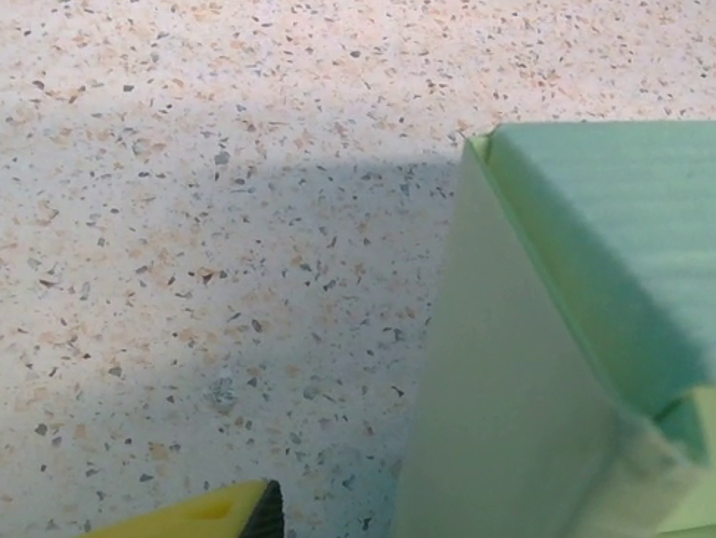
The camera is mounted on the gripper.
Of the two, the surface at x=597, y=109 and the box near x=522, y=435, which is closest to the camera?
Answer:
The box near x=522, y=435.
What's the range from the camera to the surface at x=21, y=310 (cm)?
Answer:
13.9 centimetres.
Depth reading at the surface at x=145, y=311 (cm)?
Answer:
14.3 centimetres.
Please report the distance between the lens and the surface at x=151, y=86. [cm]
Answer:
17.9 centimetres.
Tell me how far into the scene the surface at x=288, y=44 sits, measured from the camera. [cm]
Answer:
19.6 centimetres.
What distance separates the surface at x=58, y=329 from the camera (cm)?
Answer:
13.8 centimetres.
